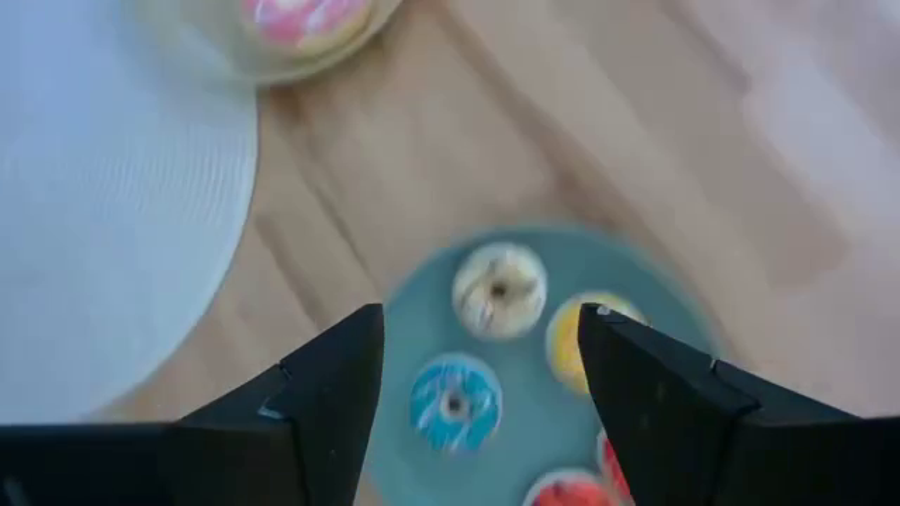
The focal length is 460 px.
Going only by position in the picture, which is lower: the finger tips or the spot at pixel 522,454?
The spot at pixel 522,454.
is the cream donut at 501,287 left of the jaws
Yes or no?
No.
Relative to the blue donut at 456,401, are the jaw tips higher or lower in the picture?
Higher.
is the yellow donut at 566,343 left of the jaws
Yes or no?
No.
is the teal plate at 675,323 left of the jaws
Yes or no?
No.
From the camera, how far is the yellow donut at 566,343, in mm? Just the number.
230
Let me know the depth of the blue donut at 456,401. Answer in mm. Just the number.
238
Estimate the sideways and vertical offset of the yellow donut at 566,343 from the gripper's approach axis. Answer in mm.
right by 49, then down by 69
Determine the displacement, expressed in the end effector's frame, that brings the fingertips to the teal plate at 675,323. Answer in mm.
right by 104, then down by 59, then forward by 104
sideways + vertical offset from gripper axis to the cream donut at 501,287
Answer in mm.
right by 18, then down by 46
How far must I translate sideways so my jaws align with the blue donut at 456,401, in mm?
left by 6
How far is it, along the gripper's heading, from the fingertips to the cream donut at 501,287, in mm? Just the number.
120
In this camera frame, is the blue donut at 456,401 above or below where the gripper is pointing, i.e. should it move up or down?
down
